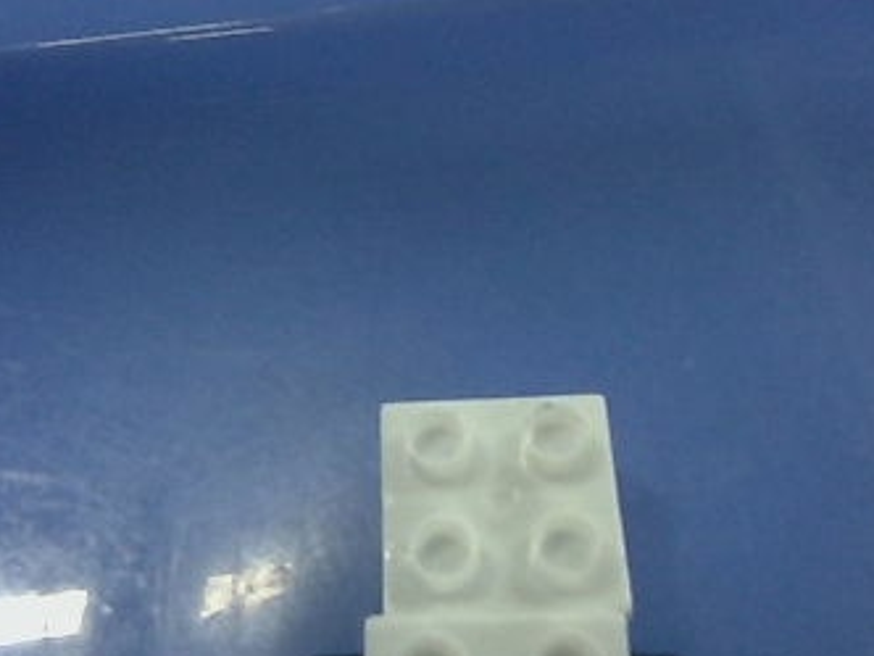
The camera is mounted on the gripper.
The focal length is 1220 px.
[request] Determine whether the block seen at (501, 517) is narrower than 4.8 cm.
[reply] Yes.
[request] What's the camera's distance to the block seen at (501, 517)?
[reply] 6.4 in.
